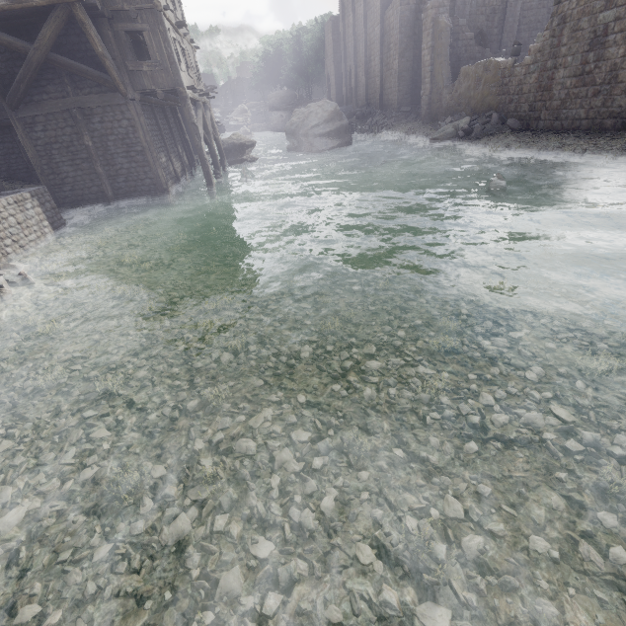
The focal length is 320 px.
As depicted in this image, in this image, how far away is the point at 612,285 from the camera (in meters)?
6.16

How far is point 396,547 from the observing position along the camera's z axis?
2.93 meters

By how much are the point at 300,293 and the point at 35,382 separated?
4.94 metres

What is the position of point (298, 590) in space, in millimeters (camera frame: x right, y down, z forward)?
(-123, 2393, 2713)

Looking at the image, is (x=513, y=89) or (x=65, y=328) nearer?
(x=65, y=328)

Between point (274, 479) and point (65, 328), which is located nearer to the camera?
point (274, 479)

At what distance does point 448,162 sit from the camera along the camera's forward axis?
16.6m

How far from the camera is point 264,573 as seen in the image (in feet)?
9.19

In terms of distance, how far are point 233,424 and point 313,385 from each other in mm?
1238

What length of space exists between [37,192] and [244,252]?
27.0 feet

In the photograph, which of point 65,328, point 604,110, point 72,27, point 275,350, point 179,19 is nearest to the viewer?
point 275,350

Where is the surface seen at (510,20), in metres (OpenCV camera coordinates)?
(16.98, -25.11, 27.22)

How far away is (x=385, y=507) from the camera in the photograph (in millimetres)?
3229

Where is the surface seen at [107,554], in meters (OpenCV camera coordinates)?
(-1.98, 2.33, 3.03)

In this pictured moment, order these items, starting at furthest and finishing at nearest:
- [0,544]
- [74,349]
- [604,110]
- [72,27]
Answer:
[604,110], [72,27], [74,349], [0,544]

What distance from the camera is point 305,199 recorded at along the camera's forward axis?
47.8 feet

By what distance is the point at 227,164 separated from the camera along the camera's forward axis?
24.5 metres

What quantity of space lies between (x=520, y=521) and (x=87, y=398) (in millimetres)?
5777

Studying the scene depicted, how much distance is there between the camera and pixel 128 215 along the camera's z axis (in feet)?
46.1

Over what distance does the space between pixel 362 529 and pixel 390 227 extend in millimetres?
8984

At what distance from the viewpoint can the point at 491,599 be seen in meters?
2.56

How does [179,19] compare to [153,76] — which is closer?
[153,76]

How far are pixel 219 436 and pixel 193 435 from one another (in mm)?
393
